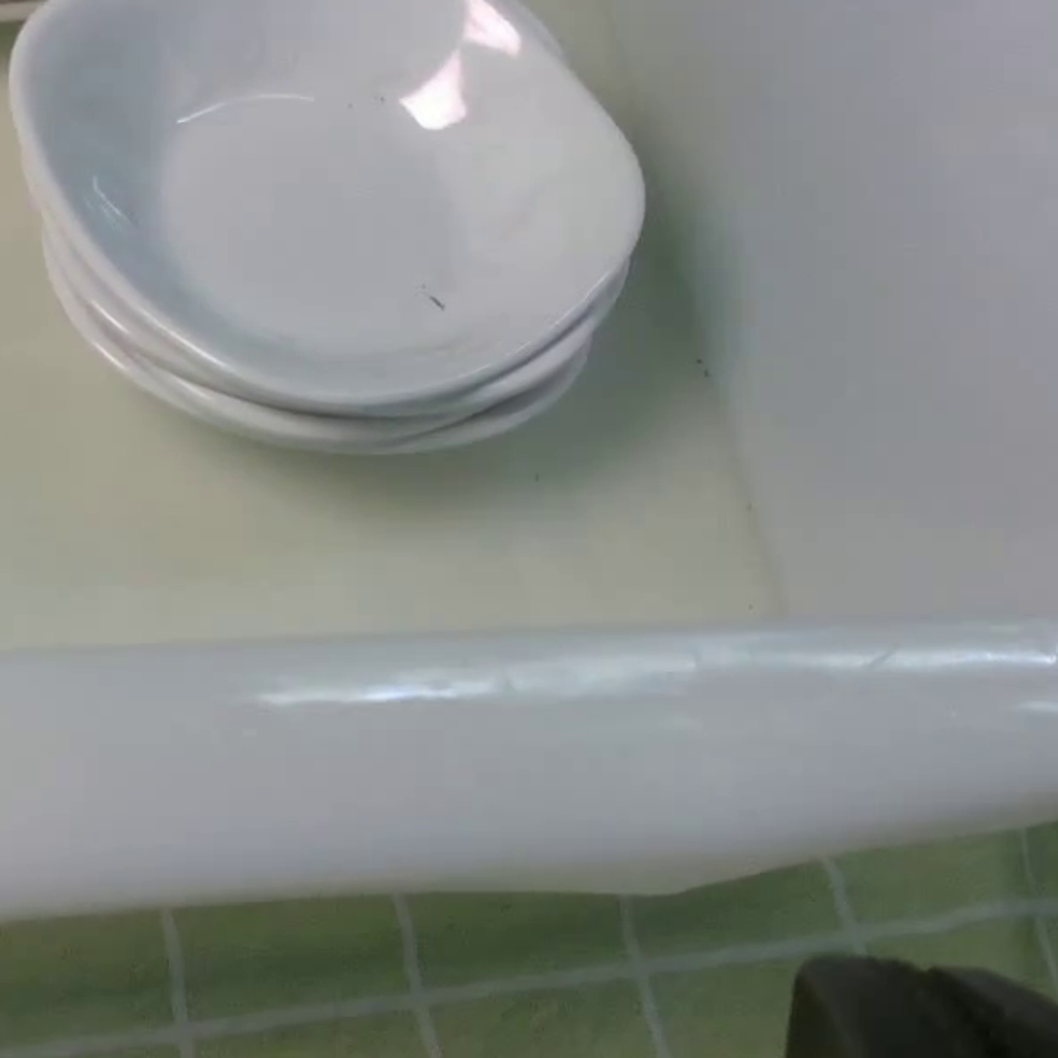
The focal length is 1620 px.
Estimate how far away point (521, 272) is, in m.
0.358
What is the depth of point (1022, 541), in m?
0.305
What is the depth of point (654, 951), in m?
0.331
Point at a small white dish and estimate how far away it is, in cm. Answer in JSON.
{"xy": [336, 176], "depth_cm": 37.3}
